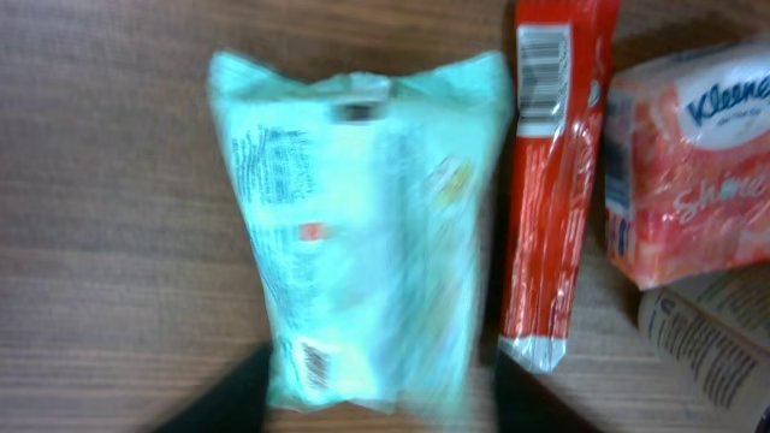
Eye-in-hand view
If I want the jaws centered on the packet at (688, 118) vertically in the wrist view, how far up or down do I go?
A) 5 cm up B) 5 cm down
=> A)
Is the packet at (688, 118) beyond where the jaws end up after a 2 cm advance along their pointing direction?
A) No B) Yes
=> B)
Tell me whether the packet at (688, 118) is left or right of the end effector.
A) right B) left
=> A)
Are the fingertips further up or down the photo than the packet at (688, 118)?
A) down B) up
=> A)
